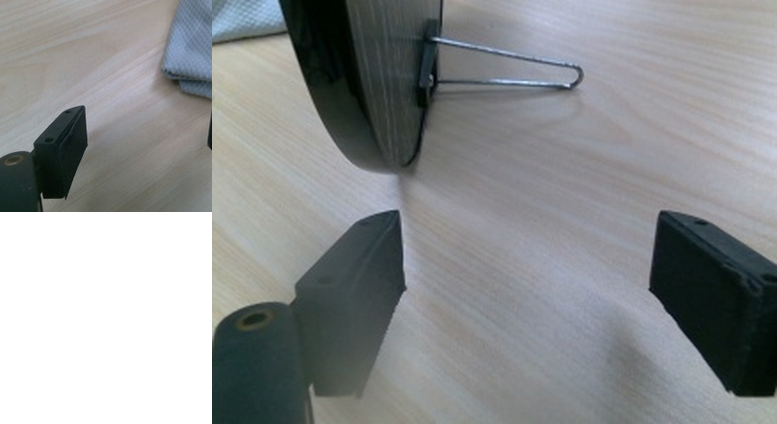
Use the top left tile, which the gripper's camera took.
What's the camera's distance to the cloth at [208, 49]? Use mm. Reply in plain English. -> The z-distance from the camera to the cloth at [208, 49] is 125 millimetres.
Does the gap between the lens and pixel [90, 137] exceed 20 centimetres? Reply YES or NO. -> NO
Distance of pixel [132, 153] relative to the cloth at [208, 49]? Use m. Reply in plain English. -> The distance from the cloth at [208, 49] to pixel [132, 153] is 0.089 metres.
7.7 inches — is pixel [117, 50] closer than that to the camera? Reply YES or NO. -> YES
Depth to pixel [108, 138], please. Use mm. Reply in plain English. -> Seen from the camera, pixel [108, 138] lies at a depth of 129 millimetres.
